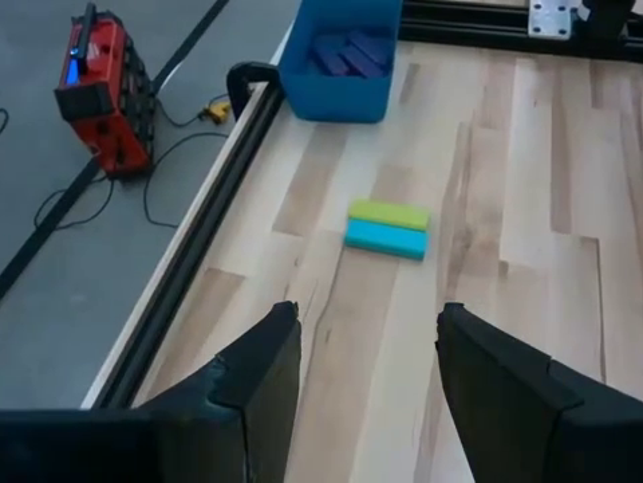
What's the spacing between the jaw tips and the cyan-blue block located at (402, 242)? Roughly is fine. 30 centimeters
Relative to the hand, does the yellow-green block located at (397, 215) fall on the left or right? right
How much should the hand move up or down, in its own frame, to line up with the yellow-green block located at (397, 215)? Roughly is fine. down: 6 centimeters
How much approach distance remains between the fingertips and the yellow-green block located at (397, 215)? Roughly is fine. 31 centimeters
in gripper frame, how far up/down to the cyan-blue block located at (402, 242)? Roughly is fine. down: 8 centimeters
